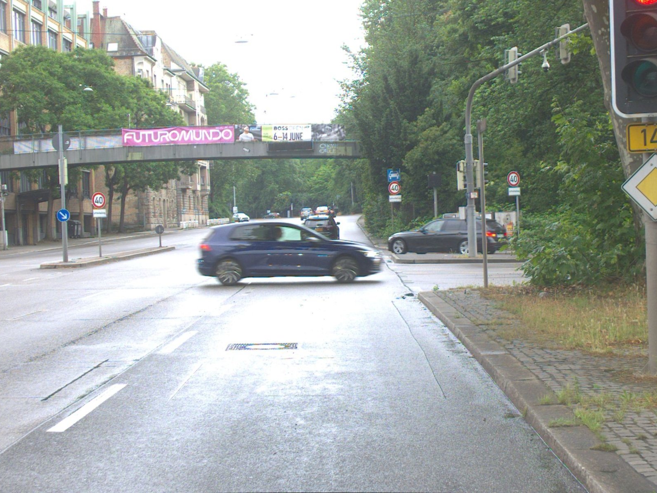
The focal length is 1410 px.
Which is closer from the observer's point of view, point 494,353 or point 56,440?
point 56,440

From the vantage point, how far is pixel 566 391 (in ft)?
36.6

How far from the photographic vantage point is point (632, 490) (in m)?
7.41

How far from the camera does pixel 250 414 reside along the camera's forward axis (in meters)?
10.8

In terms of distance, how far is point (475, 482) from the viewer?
8.04m

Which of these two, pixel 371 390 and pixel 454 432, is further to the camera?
pixel 371 390

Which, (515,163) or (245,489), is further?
(515,163)

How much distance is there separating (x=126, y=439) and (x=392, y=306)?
13978 mm

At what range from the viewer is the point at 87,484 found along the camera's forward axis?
316 inches

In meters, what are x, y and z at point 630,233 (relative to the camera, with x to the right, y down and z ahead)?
(5.15, -0.22, 23.99)

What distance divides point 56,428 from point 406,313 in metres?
12.2

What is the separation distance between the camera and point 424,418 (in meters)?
10.6

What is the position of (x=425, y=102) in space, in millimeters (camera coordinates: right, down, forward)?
(4513, -6665, 65563)

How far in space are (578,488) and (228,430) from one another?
3189 mm

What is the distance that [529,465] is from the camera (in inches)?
339

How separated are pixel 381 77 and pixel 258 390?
60623mm

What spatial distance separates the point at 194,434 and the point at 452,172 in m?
52.3

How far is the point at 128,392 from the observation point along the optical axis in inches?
484

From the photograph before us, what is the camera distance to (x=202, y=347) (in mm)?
16756

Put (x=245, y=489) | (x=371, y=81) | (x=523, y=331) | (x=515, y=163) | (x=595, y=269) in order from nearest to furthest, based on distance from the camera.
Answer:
(x=245, y=489)
(x=523, y=331)
(x=595, y=269)
(x=515, y=163)
(x=371, y=81)

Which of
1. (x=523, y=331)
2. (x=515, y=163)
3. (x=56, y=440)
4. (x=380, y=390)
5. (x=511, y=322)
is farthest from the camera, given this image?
(x=515, y=163)

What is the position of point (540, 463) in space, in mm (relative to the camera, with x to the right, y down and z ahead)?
(1303, 1326, 8674)

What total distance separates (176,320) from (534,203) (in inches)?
1671
